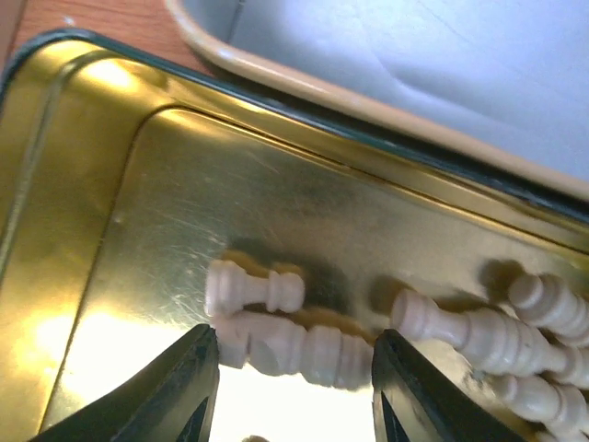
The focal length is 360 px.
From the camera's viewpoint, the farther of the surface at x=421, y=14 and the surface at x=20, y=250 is the surface at x=421, y=14.
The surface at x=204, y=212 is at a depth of 112 mm.
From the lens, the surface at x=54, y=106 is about 72 mm away.
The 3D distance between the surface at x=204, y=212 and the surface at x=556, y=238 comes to 105 mm.
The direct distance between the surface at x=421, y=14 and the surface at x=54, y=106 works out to 102 mm.
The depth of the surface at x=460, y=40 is 108 mm.
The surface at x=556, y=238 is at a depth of 104 mm.
